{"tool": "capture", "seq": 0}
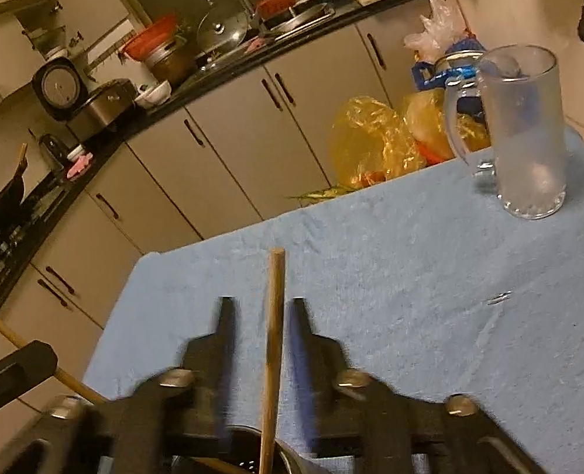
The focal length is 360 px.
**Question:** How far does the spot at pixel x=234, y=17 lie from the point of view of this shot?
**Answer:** 61.5 inches

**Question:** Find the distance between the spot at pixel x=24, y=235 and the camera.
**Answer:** 38.4 inches

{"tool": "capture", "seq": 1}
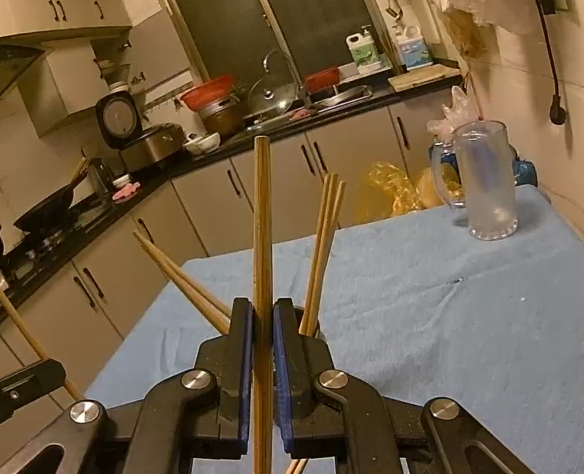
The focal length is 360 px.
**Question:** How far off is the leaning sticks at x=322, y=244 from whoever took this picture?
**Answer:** 10.6 inches

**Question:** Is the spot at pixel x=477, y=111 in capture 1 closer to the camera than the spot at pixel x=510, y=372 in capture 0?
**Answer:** nope

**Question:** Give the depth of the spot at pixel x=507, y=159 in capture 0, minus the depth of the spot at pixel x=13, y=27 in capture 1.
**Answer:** -26.9 inches

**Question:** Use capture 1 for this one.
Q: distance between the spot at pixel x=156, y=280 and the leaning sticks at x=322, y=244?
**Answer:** 52.6 inches

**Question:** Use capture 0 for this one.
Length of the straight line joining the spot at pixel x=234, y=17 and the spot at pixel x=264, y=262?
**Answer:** 64.0 inches

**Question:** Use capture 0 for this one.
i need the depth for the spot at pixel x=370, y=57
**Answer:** 44.1 inches

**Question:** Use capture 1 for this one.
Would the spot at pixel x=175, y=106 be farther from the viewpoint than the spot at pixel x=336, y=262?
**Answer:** yep

